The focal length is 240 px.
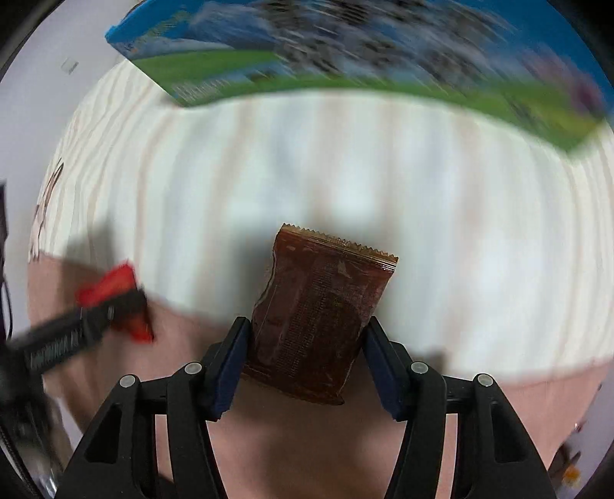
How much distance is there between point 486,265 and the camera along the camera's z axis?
9.0 cm

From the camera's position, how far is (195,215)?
0.125 meters

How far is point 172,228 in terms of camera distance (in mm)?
128

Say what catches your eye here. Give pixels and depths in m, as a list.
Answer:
- brown snack packet [322,307]: 0.095 m
- red packet [118,280]: 0.129 m

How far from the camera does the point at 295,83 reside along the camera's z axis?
0.385 feet

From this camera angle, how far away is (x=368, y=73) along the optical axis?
0.101 metres

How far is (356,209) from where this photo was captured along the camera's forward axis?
4.22 inches

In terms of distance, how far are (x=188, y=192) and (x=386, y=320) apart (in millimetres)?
130

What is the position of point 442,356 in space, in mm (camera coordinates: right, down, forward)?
(66, 47, 94)

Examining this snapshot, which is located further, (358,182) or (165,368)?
(165,368)

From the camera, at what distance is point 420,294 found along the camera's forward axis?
0.099m

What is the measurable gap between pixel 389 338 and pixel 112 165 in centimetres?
25.6

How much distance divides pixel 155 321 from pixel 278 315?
0.091m

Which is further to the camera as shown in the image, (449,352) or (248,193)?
(248,193)

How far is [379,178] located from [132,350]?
207 millimetres

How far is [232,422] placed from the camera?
0.386 ft

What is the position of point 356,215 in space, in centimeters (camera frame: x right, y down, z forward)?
(2.4, -2.0, 10.7)
